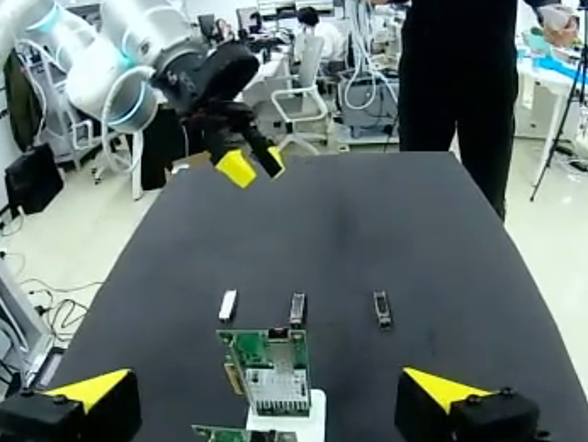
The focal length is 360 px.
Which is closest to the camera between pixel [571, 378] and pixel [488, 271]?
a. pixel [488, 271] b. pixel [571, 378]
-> b
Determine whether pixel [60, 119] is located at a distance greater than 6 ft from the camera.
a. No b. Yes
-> b
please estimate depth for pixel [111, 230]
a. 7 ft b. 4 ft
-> a
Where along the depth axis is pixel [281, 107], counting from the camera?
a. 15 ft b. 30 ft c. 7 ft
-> c
